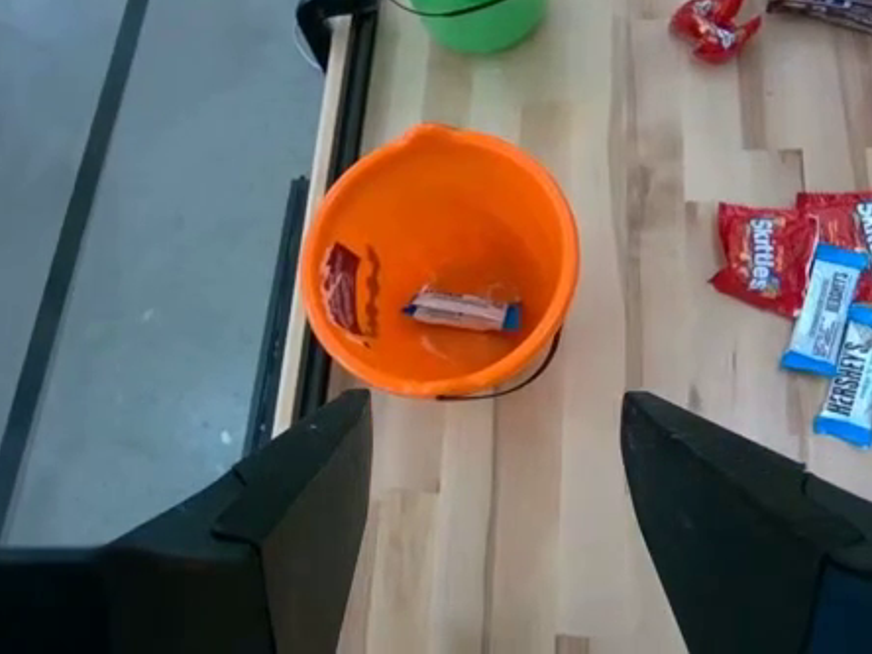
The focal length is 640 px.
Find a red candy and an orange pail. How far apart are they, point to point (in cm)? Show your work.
Red candy: at (764, 234), depth ≈ 46.2 cm
Orange pail: at (442, 218), depth ≈ 46.9 cm
Offset in the image plane ≈ 23.5 cm
Depth offset = 46.9 - 46.2 = 0.7 cm
Distance = √(offset in the image plane² + depth offset²) = √(23.5² + 0.7²) = 23.5 cm
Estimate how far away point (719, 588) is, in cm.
7.7
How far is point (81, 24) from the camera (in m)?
1.901
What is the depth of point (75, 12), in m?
1.921
